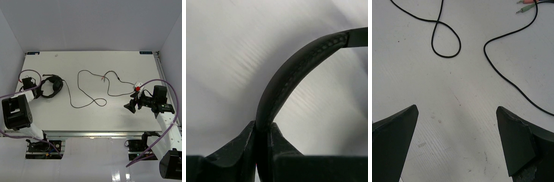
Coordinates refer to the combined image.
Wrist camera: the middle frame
From the fingertips, how far forward (along the gripper axis) is the headband near x=296, y=72, in millimeters? Number only. -> 9
Would the gripper have to move left or right to meet the headband near x=296, y=72? -> right
